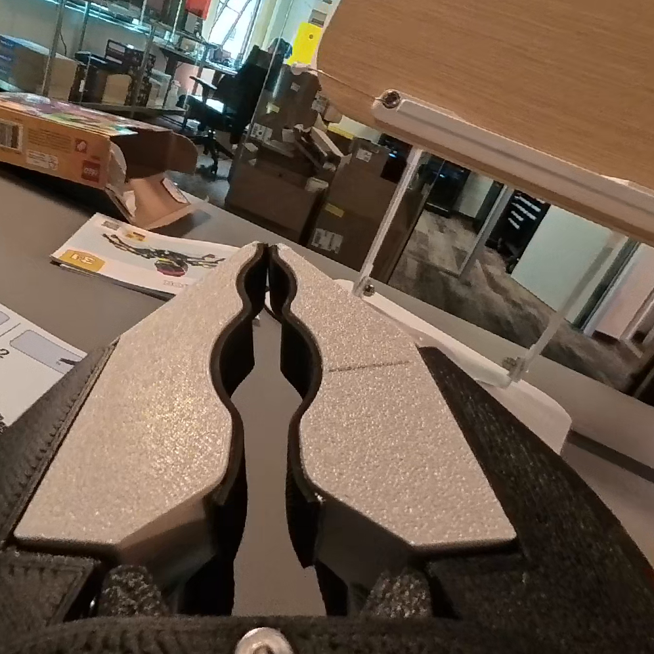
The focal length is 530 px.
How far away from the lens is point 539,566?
67 mm

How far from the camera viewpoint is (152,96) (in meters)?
4.592

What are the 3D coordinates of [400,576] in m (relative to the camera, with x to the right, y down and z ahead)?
(0.008, 0.028, 0.064)

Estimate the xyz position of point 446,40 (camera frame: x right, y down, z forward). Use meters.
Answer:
(0.078, -0.196, 0.361)

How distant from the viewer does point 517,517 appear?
72 mm

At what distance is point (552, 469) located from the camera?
0.079 meters

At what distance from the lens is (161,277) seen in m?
0.356

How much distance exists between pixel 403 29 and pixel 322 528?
380 millimetres

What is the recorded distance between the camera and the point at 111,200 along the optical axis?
41.3 cm

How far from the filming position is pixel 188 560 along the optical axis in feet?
0.234

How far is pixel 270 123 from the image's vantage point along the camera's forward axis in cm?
389.3

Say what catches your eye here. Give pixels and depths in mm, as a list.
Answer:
- tilted wooden board (629,20): 339 mm
